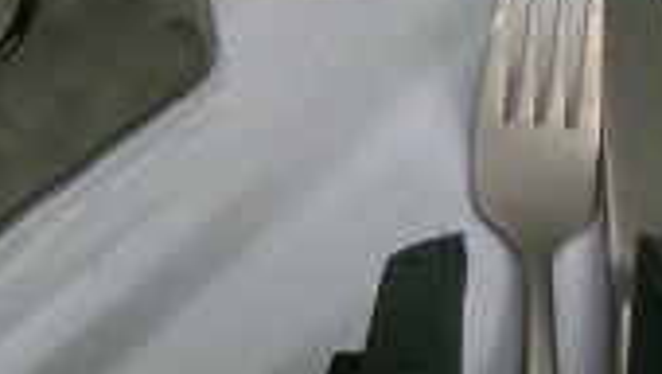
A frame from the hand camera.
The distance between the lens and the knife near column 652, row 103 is 162 millimeters.
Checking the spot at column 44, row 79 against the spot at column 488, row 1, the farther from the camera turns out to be the spot at column 488, row 1.
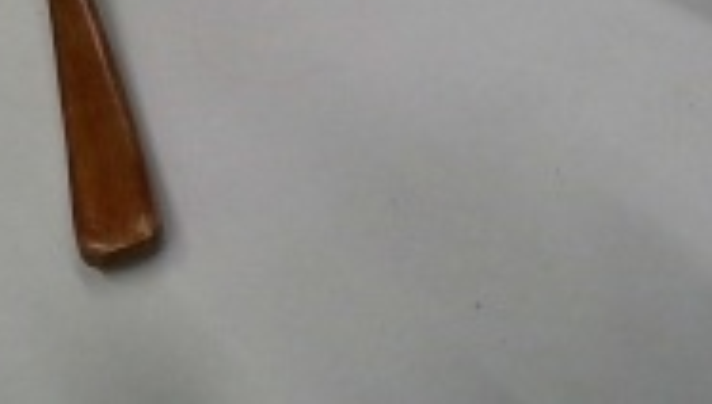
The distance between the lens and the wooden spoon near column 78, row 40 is 176 millimeters.
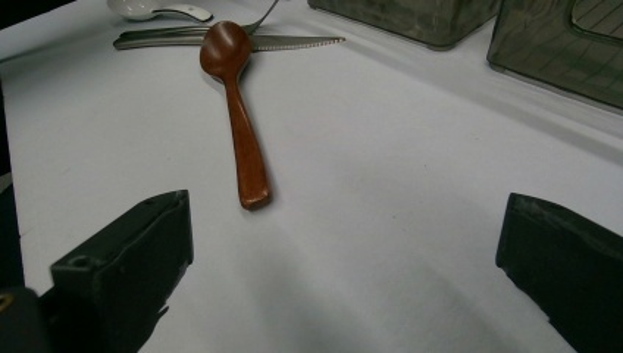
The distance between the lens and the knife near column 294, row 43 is 248 millimeters.
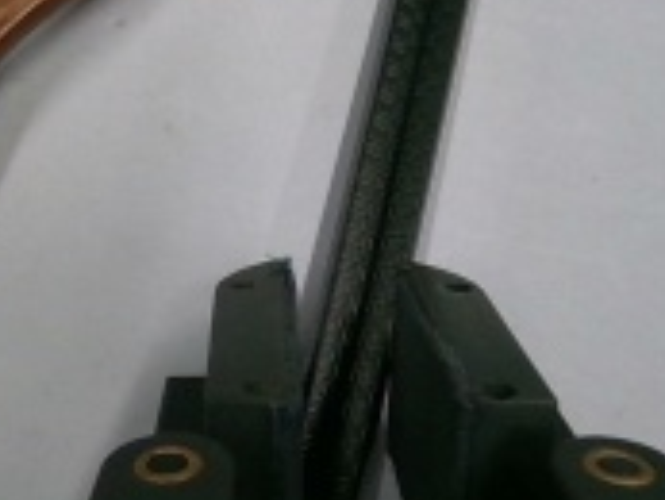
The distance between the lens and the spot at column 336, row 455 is 93 millimeters.
